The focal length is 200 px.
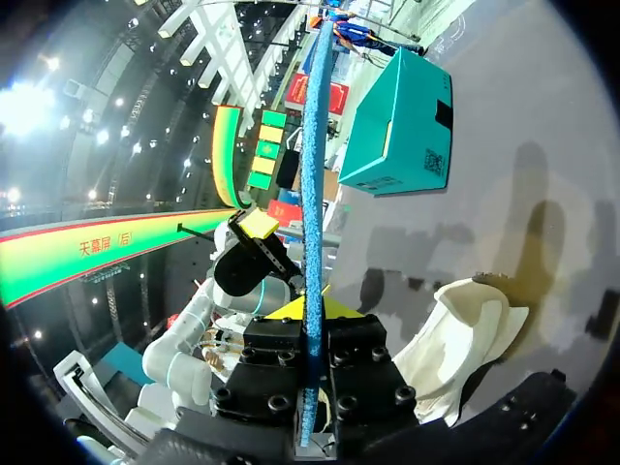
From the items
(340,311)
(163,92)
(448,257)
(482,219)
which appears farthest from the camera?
(163,92)

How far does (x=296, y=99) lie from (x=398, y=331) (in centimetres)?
790.9

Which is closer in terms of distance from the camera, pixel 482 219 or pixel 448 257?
pixel 482 219

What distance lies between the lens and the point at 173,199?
18.813 feet

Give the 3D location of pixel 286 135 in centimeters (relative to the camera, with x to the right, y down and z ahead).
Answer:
(-105.6, -329.0, 716.8)

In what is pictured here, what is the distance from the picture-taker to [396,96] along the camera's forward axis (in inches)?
11.81

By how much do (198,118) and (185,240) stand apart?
175.31 inches

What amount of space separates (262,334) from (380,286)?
474 millimetres

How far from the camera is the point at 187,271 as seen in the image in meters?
6.390

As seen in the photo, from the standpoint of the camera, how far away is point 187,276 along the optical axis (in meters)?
6.335

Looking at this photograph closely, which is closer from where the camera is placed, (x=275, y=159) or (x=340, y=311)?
(x=340, y=311)

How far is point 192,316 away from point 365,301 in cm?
50.2

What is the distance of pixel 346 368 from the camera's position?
0.201 ft

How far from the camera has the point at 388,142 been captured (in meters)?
0.304

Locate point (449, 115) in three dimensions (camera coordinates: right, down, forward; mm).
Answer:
(279, -222, 316)

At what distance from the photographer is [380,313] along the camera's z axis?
1.445 feet

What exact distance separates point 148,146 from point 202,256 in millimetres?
4350

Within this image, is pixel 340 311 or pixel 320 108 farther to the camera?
pixel 340 311

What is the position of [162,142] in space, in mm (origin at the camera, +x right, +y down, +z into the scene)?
(-4525, -2381, 4530)

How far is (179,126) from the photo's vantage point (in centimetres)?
493.2

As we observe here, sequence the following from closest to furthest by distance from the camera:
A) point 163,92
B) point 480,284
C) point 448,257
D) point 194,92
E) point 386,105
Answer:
point 480,284 < point 448,257 < point 386,105 < point 163,92 < point 194,92

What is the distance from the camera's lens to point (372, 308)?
489 mm

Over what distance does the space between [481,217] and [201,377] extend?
65.2 centimetres
